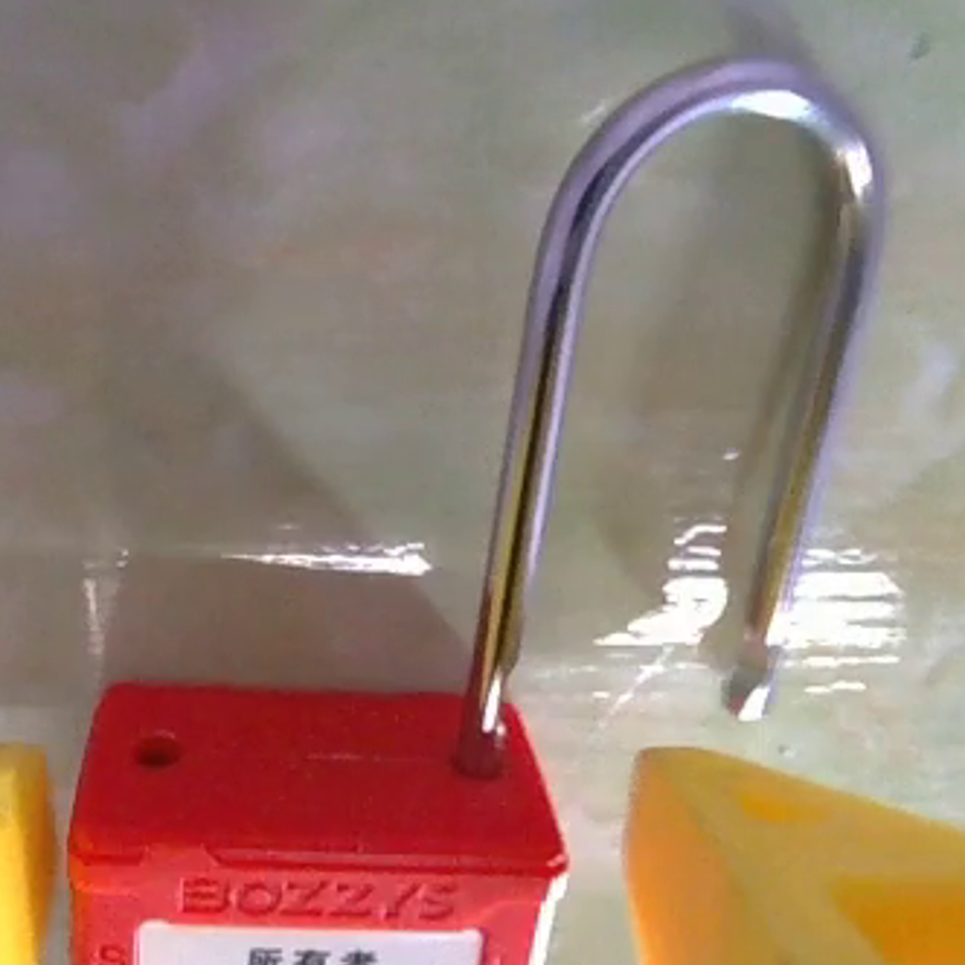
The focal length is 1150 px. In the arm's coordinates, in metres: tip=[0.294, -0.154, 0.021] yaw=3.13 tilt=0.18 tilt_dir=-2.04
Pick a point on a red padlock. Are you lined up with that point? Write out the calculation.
Red padlock: at (324, 960)
Going straight down, the gripper lands at: (338, 734)
Error right in the picture ~ -0.002 m
Error up in the picture ~ -0.014 m
Picture right, in the arm's axes = (cos(yaw), sin(yaw)) = (cos(3.13), sin(3.13)) = (-1.000, 0.012)
Picture up, in the arm's axes = (-sin(yaw), cos(yaw)) = (-0.012, -1.000)
Move = error right * picture right + error up * picture up = -0.002 * (-1.000, 0.012) + (-0.014) * (-0.012, -1.000) = (0.002, 0.014) m
Goal = tip + move = (0.294, -0.154) + (0.002, 0.014) = (0.296, -0.140) m
Distance to move = sqrt(0.002**2 + 0.014**2) = 0.014 m
Lined up (within 0.02 m)? 0.014 < 0.02, so yes
